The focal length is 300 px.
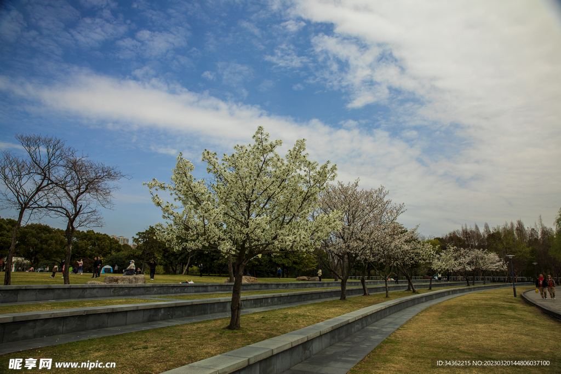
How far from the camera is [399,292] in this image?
102 ft

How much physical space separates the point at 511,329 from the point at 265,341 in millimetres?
10808

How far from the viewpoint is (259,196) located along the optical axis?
9.96m

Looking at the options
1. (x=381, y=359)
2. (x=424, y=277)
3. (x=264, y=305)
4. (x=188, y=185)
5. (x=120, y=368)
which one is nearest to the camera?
(x=120, y=368)

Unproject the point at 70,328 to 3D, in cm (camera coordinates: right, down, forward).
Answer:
(-565, 382, 811)

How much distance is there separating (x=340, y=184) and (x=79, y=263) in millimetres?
23878

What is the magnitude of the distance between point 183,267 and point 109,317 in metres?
40.0

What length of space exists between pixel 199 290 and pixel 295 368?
13587 mm

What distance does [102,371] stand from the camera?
5.32 m

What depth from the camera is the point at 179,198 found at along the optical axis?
9883 mm

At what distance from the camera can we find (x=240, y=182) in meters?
9.50

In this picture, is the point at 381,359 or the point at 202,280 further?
the point at 202,280

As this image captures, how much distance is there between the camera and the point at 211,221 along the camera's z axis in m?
8.76

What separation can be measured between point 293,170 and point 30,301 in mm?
11209

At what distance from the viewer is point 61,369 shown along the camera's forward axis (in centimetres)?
534

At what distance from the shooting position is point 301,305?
16.6 meters

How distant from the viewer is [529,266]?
6806 cm

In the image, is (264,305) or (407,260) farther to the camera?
(407,260)

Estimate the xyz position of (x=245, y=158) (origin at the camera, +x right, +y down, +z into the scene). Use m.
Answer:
(-1.11, -0.91, 9.63)

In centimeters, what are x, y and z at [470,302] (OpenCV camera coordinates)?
(1403, 852, 2217)

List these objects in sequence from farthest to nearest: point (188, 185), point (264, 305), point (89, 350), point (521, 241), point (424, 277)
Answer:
1. point (521, 241)
2. point (424, 277)
3. point (264, 305)
4. point (188, 185)
5. point (89, 350)

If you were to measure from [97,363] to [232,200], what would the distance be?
528cm

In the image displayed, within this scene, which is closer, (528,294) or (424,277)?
(528,294)
